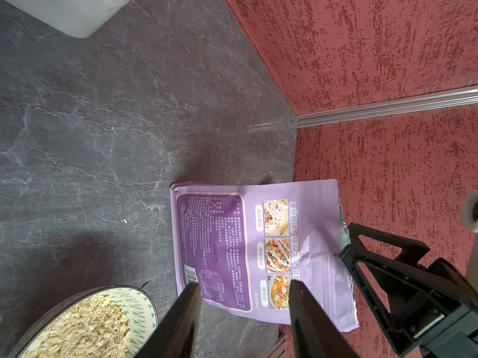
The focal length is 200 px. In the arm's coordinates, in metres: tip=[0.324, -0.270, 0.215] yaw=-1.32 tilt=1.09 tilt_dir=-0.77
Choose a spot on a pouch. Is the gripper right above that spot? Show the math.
Pouch: pixel (255, 248)
Spot straight below the gripper: (72, 233)
Gap right in the image ≈ 0.132 m
Gap up in the image ≈ -0.028 m
Image right, in the arm's axes = (cos(yaw), sin(yaw)) = (cos(-1.32), sin(-1.32)) = (0.248, -0.969)
Image up, in the arm's axes = (-sin(yaw), cos(yaw)) = (0.969, 0.248)
Move = gap right × image right + gap up × image up = 0.132 × (0.248, -0.969) + (-0.028) × (0.969, 0.248) = (0.006, -0.135) m
New position = tip + move = (0.324, -0.270) + (0.006, -0.135) = (0.330, -0.405) m
Length of the move = √(0.006² + (-0.135)²) = 0.135 m
Lined up (within 0.02 m)? 0.135 ≥ 0.02, so no
